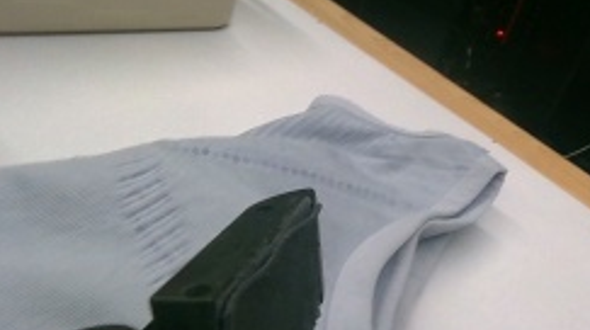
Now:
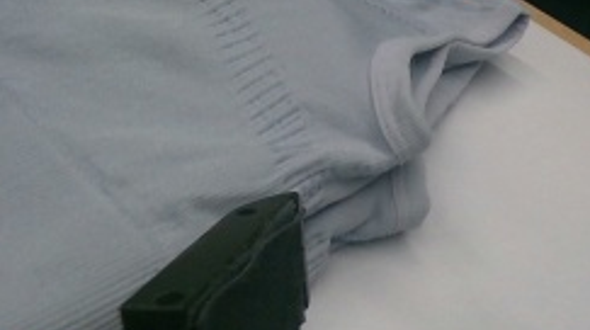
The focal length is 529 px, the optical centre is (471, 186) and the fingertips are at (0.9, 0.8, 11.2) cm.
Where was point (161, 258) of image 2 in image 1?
out of view
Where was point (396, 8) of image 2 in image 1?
[365, 176]
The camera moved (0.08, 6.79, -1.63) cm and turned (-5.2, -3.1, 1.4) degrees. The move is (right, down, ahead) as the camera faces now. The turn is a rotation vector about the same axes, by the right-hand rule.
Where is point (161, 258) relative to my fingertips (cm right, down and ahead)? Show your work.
Same point in image 1: out of view, so can't triangulate
Estimated depth: about 11.8 cm
Right of the camera = (x - centre x) * depth / focal length = (161 - 471) * 11.8 / 529 = -6.9 cm
Down from the camera = (y - centre y) * depth / focal length = (258 - 186) * 11.8 / 529 = 1.6 cm
From the fingertips = (right, down, depth) - fingertips = (-6.9, 1.6, 11.8) - (0.9, 0.8, 11.2) = (-7.8, 0.8, 0.6) cm
Would the fingertips close on that exact spot? no
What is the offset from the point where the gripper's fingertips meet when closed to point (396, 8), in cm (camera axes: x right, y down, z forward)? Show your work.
Same point in image 1: (365, 176)
Lens distortion: small
Without the rotation = (365, 176) rotated by (5.2, 3.1, -1.4) degrees = (393, 130)
Shift in y = 130 - 8 = 122 px
Pixels from centre = 130 - 186 = -56 px
Depth = (focal length * move down - pixels from centre * move ahead) / shift = (529 * 6.79 - (-56) * (-1.63)) / 122 = (3591.91 - 91.28) / 122 = 3500.63 / 122 = 28.7 cm
Right of the camera = (x - centre x) * depth / focal length = (396 - 471) * 28.7 / 529 = -4.1 cm
Down from the camera = (y - centre y) * depth / focal length = (8 - 186) * 28.7 / 529 = -9.7 cm
From the fingertips = (right, down, depth) - fingertips = (-4.1, -9.7, 28.7) - (0.9, 0.8, 11.2) = (-5.0, -10.5, 17.5) cm
Would the fingertips close on that exact spot? no
